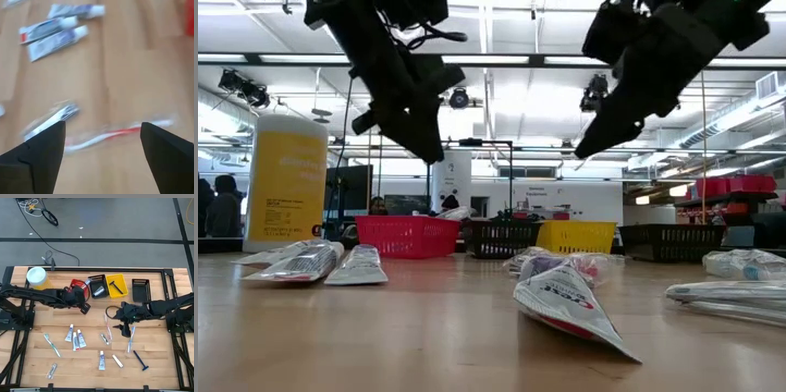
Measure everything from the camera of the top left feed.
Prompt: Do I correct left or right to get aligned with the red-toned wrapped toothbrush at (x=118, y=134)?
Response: right

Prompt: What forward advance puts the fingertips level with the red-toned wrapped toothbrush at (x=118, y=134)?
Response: 0.098m

